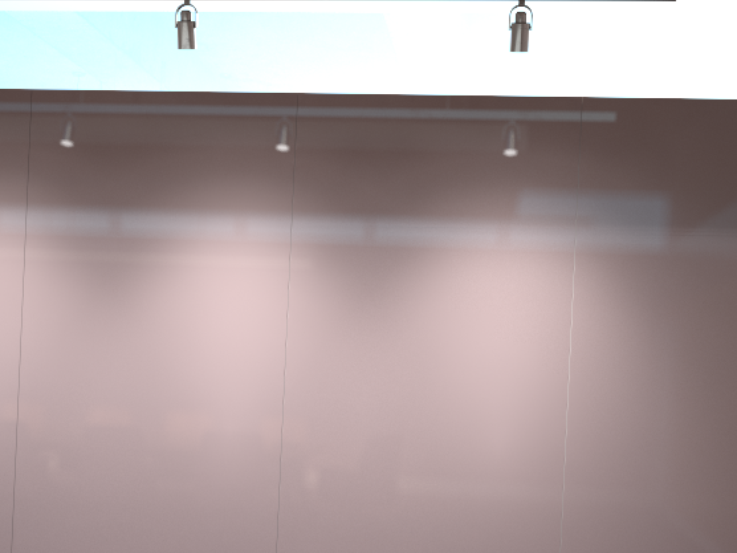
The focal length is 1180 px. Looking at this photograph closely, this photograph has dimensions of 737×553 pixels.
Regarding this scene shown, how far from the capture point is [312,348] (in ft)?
21.4

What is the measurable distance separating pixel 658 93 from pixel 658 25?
380 millimetres

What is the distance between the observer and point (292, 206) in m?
6.60

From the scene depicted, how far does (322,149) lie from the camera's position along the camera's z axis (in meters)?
6.61

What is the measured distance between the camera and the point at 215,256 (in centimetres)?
663

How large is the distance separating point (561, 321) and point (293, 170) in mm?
1696

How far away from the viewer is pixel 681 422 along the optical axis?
20.7 ft

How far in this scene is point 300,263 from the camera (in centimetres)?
657

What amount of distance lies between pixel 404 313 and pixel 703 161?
69.9 inches

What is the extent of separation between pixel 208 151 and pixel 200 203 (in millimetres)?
294

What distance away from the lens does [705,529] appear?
20.5ft

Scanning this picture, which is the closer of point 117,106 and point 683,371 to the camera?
point 683,371

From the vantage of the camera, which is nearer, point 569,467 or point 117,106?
point 569,467

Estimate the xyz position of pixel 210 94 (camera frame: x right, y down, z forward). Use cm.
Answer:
(-90, -102, 670)

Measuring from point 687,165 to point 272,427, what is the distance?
2654 millimetres

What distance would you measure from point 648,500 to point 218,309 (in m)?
2.58

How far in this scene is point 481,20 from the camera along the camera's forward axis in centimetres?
690

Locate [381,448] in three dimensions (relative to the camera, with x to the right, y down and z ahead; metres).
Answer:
(0.07, 0.95, 6.45)

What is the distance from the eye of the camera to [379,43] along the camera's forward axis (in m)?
6.96

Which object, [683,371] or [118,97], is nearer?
[683,371]

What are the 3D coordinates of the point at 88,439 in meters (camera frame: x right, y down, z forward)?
(-1.61, 0.93, 6.62)
